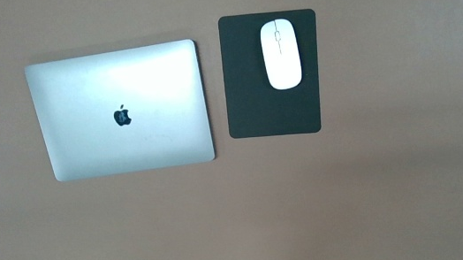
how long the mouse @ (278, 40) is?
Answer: The real-world length of the mouse @ (278, 40) comes to approximately 11.5 cm.
